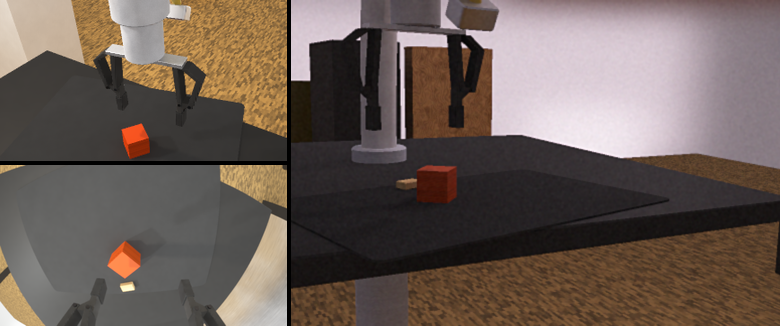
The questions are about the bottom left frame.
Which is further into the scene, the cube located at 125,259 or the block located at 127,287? The block is further away.
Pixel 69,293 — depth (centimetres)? Estimated at 29.1 cm.
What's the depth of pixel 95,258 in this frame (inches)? It's roughly 9.2 in from the lens.
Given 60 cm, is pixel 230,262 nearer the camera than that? Yes
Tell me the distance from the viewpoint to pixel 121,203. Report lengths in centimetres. It's roughly 18.7 cm from the lens.
